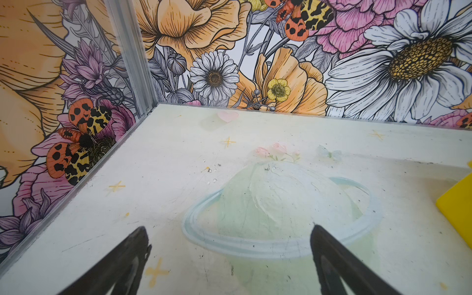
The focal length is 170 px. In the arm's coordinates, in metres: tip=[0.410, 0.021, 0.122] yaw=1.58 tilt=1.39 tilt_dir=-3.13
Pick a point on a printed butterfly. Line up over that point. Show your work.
Printed butterfly: at (67, 160)
Going straight down, the gripper lands: below the image
Gap right in the image: about -0.272 m
Gap up in the image: about 0.166 m
Image right, in the arm's axes = (cos(yaw), sin(yaw)) = (cos(1.58), sin(1.58)) = (-0.009, 1.000)
Image up, in the arm's axes = (-sin(yaw), cos(yaw)) = (-1.000, -0.009)
Move = gap right * image right + gap up * image up = -0.272 * (-0.009, 1.000) + 0.166 * (-1.000, -0.009) = (-0.164, -0.273) m
Target = tip + move = (0.410, 0.021) + (-0.164, -0.273) = (0.246, -0.252) m
Length of the move = sqrt((-0.164)^2 + (-0.273)^2) = 0.318 m
Lined up to begin with (within 0.02 m)? 0.318 >= 0.02, so no
